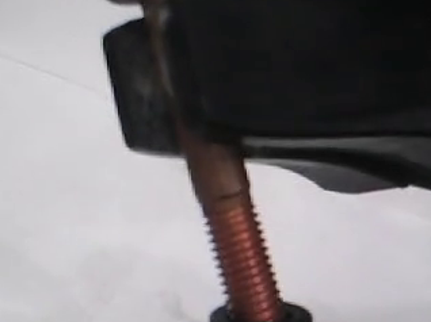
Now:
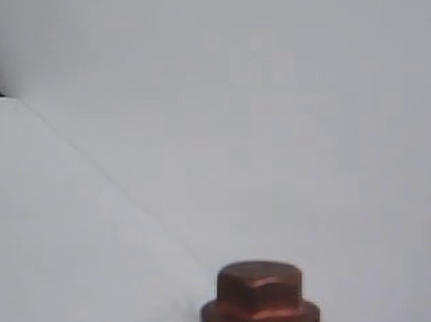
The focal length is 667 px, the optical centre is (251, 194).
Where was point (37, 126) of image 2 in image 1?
[0, 65]
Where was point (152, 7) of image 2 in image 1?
out of view
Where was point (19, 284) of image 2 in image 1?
[12, 203]
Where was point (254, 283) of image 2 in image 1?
moved
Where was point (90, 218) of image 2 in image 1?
[73, 128]
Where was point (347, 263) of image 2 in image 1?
hidden
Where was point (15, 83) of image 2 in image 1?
out of view
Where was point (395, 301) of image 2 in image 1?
hidden
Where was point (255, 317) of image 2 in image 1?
moved
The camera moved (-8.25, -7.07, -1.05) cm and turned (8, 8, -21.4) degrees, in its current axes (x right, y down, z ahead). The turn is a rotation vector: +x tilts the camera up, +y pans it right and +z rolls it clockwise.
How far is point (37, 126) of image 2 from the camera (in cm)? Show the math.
Match in image 1: (0, 65)
Lens distortion: small
With the camera's turn undone = (0, 65) rotated by (-8, -8, 21.4) degrees = (-51, 51)
Shift in x = -51 − 37 = -88 px
Pixels from centre = -51 − 251 = -302 px
Depth = (focal length × move right − pixels from centre × move ahead) ÷ shift = (667 × (-8.25) − (-302) × (-1.05)) ÷ (-88) = (-5502.75 − 317.1) ÷ (-88) = -5819.85 ÷ (-88) = 66.1 cm
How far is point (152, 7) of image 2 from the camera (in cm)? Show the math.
Match in image 1: out of view, so can't triangulate
Estimated depth ≈ 60.8 cm
